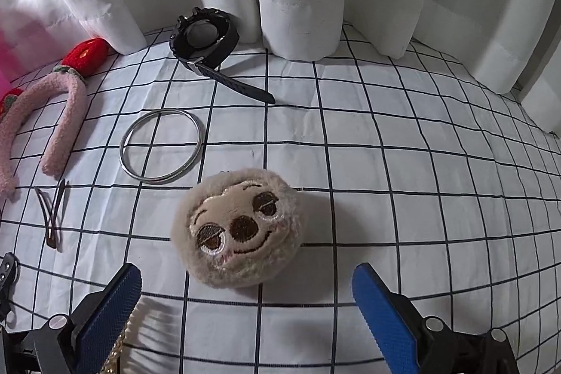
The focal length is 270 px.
**Reading the picture as a north-up map, is the black watch near [203, 40] further north than the beige sloth-face plush near [237, 231]?**
Yes.

**If a photographer sorted just the black watch near [203, 40] and the beige sloth-face plush near [237, 231] into near and far layers, would the beige sloth-face plush near [237, 231] go in the foreground or the background?**
The foreground.

